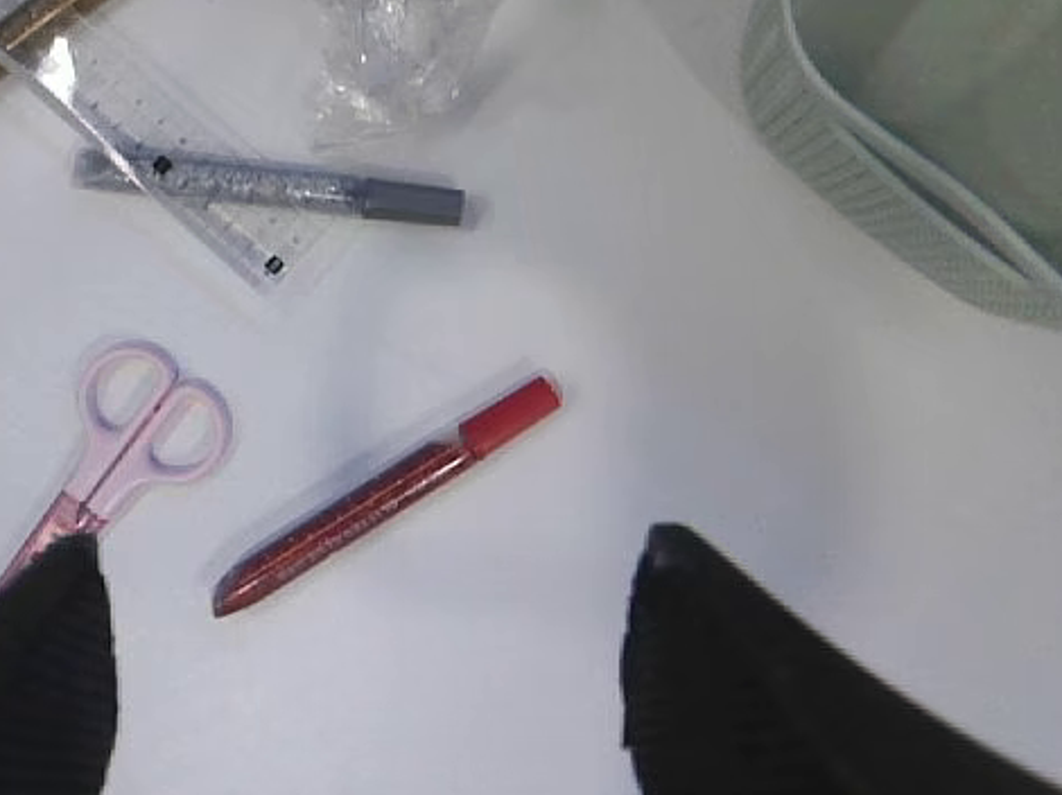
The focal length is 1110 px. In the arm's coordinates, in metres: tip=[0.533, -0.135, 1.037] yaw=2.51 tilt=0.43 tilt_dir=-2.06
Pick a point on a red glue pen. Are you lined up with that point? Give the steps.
Red glue pen: at (491, 427)
Going straight down, the gripper lands at: (395, 399)
Gap right in the picture ≈ 0.031 m
Gap up in the picture ≈ -0.008 m
Picture right, in the arm's axes = (cos(yaw), sin(yaw)) = (cos(2.51), sin(2.51)) = (-0.807, 0.590)
Picture up, in the arm's axes = (-sin(yaw), cos(yaw)) = (-0.590, -0.807)
Move = gap right × picture right + gap up × picture up = 0.031 × (-0.807, 0.590) + (-0.008) × (-0.590, -0.807) = (-0.020, 0.025) m
Goal = tip + move = (0.533, -0.135) + (-0.020, 0.025) = (0.513, -0.110) m
Length of the move = √((-0.020)² + 0.025²) = 0.032 m
Lined up (within 0.02 m)? 0.032 ≥ 0.02, so no
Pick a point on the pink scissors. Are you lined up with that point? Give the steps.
Pink scissors: at (120, 466)
Going straight down, the gripper lands at: (395, 399)
Gap right in the picture ≈ -0.091 m
Gap up in the picture ≈ -0.022 m
Picture right, in the arm's axes = (cos(yaw), sin(yaw)) = (cos(2.51), sin(2.51)) = (-0.807, 0.590)
Picture up, in the arm's axes = (-sin(yaw), cos(yaw)) = (-0.590, -0.807)
Move = gap right × picture right + gap up × picture up = -0.091 × (-0.807, 0.590) + (-0.022) × (-0.590, -0.807) = (0.086, -0.036) m
Goal = tip + move = (0.533, -0.135) + (0.086, -0.036) = (0.619, -0.171) m
Length of the move = √(0.086² + (-0.036)²) = 0.093 m
Lined up (within 0.02 m)? 0.093 ≥ 0.02, so no
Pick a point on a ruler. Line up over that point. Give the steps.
Ruler: at (260, 213)
Going straight down, the gripper lands at: (395, 399)
Gap right in the picture ≈ -0.045 m
Gap up in the picture ≈ 0.062 m
Picture right, in the arm's axes = (cos(yaw), sin(yaw)) = (cos(2.51), sin(2.51)) = (-0.807, 0.590)
Picture up, in the arm's axes = (-sin(yaw), cos(yaw)) = (-0.590, -0.807)
Move = gap right × picture right + gap up × picture up = -0.045 × (-0.807, 0.590) + 0.062 × (-0.590, -0.807) = (0.000, -0.077) m
Goal = tip + move = (0.533, -0.135) + (0.000, -0.077) = (0.533, -0.212) m
Length of the move = √(0.000² + (-0.077)²) = 0.077 m
Lined up already (within 0.02 m)? 0.077 ≥ 0.02, so no
